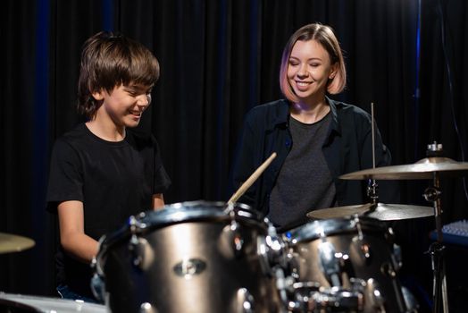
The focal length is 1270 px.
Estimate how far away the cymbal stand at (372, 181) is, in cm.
303.4
